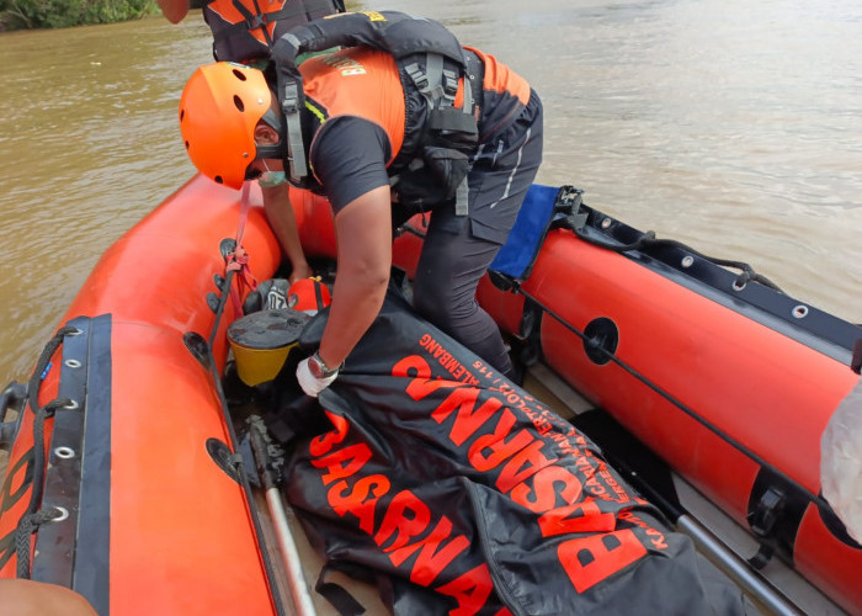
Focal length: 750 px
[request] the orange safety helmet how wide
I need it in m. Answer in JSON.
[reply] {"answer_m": 0.21}
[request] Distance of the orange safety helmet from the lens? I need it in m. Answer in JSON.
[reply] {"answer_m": 1.56}
